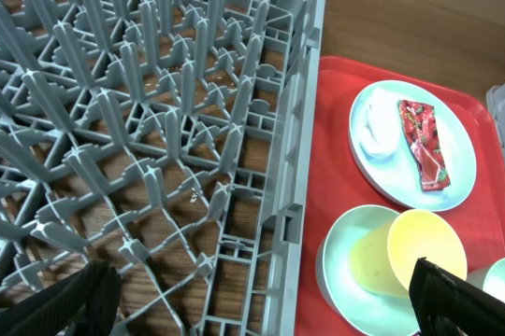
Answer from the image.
Ignoring sideways offset, the yellow cup is ahead of the fingertips along the approach axis by 5.2 inches.
The gripper's remaining advance to be level with the plate at pixel (x=390, y=172) is 10.4 inches.
In the photo, the yellow cup is found to the right of the gripper.
The side of the gripper that the plate at pixel (x=390, y=172) is on is the right.
